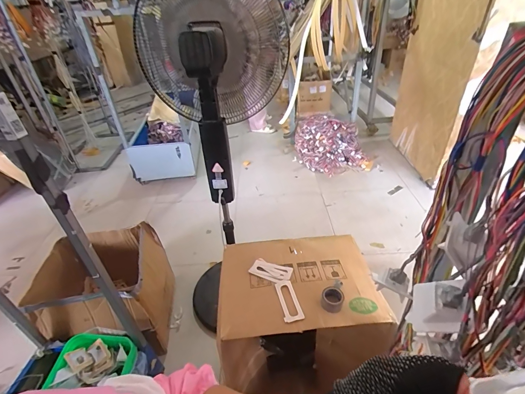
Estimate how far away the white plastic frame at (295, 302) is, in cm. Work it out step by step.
Endpoints: (283, 280), (295, 321)
Physical size ≈ 9.9 cm
Apparent size = √((295 - 283)² + (321 - 280)²) = 43 px
Focal length ≈ 290 px
Distance = focal length × physical size / apparent size = 290 × 9.9 / 43 = 66.8 cm
